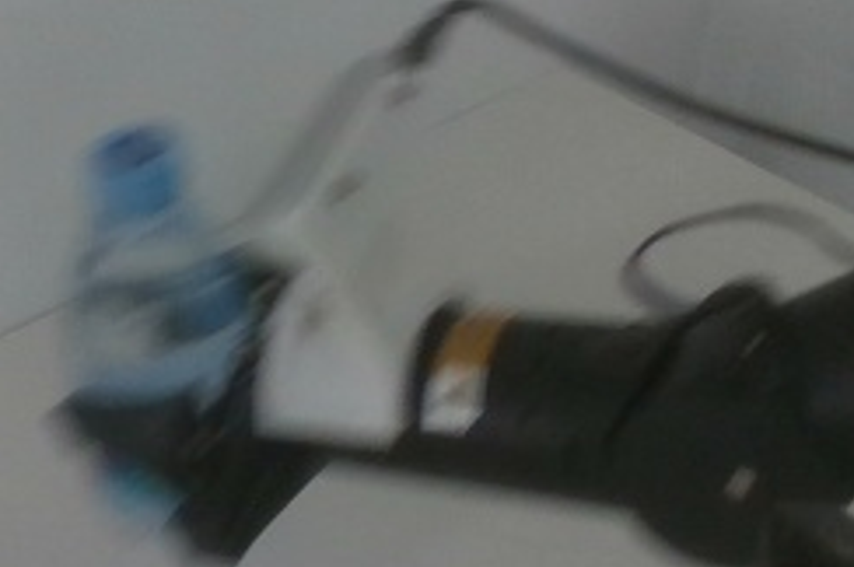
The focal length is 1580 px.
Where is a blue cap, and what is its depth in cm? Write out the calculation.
Location: (138, 155)
Endpoints: (132, 129), (141, 216)
Apparent size = √((141 − 132)² + (216 − 129)²) = 87 px
True size ≈ 2.9 cm
Depth = focal length × true size / apparent size = 1580 × 2.9 / 87 = 52.7 cm
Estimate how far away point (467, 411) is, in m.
0.47
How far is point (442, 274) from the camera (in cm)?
79.1
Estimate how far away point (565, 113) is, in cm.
89.6
